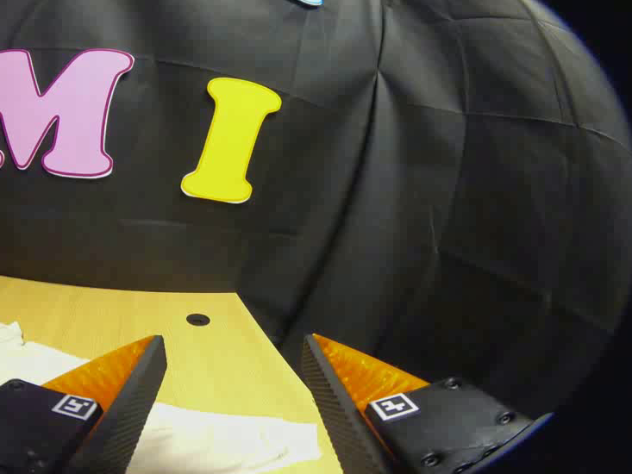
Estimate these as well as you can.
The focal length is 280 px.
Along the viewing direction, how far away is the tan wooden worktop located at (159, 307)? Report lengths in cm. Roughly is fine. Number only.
56
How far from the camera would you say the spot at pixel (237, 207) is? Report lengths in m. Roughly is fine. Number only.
0.64
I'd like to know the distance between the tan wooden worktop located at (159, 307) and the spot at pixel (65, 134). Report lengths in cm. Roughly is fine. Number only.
49
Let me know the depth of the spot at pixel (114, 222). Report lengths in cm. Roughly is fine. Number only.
48
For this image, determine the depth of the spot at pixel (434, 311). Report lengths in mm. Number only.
612
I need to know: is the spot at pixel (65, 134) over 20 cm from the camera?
yes
